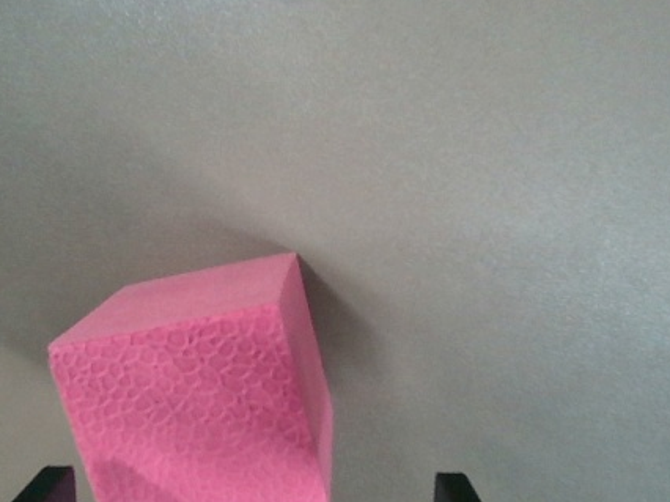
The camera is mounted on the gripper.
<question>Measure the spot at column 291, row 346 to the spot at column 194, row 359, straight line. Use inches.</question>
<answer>About 0.9 in</answer>
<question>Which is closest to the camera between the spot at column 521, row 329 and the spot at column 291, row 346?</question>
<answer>The spot at column 291, row 346</answer>
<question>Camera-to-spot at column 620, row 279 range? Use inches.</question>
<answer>About 7.9 in</answer>
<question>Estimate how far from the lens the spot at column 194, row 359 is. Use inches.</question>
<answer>About 5.7 in</answer>
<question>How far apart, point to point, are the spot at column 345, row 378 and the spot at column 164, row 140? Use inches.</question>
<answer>About 3.9 in</answer>
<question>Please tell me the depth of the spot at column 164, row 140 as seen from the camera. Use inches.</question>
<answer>About 7.6 in</answer>
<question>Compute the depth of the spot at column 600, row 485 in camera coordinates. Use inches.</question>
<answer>About 8.5 in</answer>
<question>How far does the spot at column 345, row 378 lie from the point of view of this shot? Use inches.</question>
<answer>About 8.2 in</answer>
